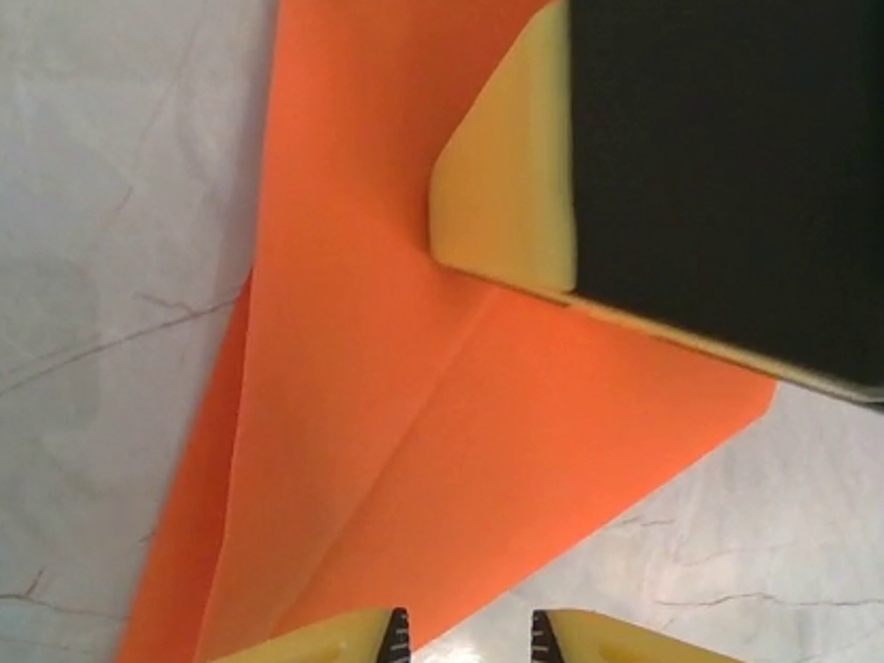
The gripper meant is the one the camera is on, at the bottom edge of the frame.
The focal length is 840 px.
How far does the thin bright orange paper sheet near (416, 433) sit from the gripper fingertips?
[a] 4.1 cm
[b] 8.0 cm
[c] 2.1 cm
a

